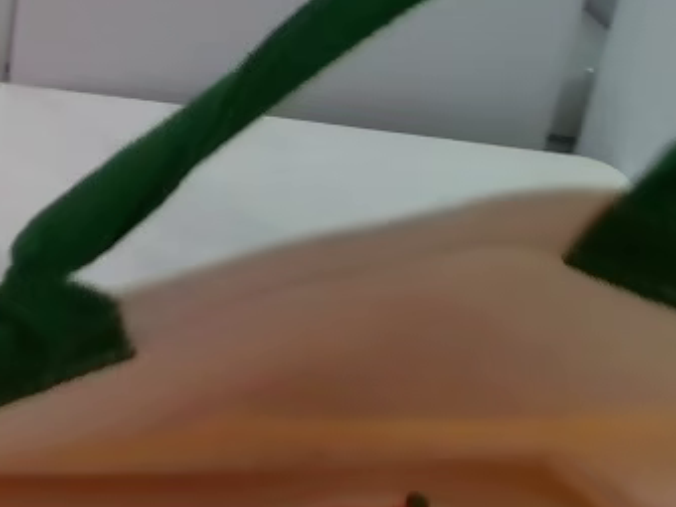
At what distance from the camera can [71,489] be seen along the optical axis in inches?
16.59

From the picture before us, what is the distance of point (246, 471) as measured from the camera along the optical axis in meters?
0.431

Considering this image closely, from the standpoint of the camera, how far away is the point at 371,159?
783 mm

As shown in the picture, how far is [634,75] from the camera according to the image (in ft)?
2.725

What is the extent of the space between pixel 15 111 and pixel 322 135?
19.1 centimetres

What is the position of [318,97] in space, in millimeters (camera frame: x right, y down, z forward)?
(-14, -110, 859)

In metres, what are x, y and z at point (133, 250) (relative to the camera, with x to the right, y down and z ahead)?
(-0.099, -0.002, 0.615)

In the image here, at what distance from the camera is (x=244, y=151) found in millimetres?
759

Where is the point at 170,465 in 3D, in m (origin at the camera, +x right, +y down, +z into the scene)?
(-0.056, 0.071, 0.425)

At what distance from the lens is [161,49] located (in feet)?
2.708

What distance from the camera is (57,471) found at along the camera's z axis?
0.424 meters

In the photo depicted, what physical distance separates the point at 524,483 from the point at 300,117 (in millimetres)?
481

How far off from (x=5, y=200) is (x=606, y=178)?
1.332 ft

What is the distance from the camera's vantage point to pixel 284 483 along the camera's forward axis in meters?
0.428

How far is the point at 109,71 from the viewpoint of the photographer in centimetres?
82.6
